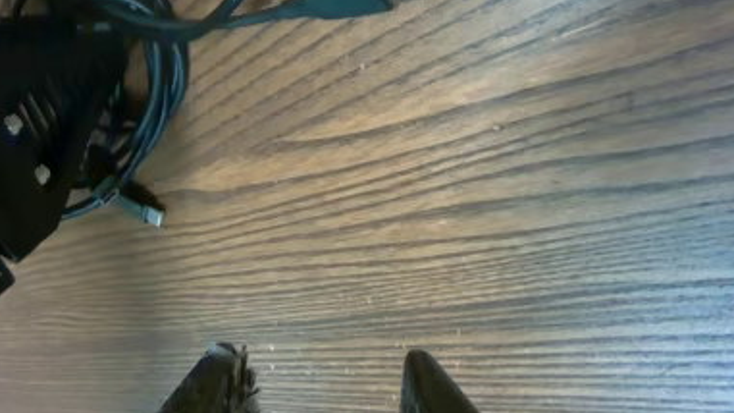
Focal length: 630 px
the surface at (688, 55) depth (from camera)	15.3 cm
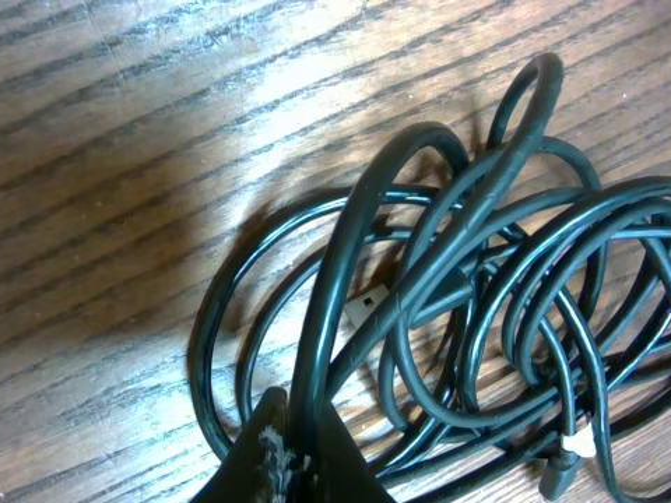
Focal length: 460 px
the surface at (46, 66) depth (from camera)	8.1 cm
